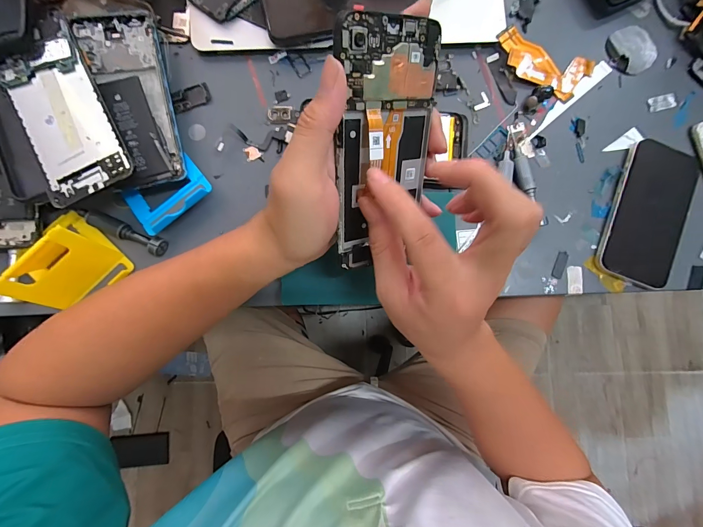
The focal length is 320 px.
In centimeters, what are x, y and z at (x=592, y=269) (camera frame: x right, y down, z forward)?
(24.5, 0.6, 32.7)

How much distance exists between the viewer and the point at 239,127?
12.81 inches

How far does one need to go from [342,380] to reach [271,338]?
145mm

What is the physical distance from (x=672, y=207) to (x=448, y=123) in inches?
9.67

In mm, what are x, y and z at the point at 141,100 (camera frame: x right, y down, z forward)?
(-191, -148, 291)

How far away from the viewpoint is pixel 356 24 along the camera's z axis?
17.2cm

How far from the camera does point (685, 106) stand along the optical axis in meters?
0.35

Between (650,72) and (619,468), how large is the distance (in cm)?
120.5

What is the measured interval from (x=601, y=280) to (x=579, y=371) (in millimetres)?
925

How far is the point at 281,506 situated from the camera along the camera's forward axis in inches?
9.46

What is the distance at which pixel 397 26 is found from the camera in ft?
0.60

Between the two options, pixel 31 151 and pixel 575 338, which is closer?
pixel 31 151

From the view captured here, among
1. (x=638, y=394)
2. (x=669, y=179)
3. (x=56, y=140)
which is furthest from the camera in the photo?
(x=638, y=394)

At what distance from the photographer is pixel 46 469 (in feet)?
0.70

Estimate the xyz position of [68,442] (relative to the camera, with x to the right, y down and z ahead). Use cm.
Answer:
(-20.4, 12.9, 23.1)

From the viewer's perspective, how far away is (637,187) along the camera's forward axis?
1.064 ft

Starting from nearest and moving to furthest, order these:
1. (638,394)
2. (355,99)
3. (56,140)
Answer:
(355,99), (56,140), (638,394)

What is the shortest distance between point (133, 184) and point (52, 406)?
0.19 meters

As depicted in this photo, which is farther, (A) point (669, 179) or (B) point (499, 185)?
(A) point (669, 179)

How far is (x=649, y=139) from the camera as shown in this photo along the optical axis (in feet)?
1.09

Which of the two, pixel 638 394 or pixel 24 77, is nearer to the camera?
pixel 24 77

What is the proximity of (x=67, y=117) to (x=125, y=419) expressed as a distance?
1.01m

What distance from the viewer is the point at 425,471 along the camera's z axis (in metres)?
0.30
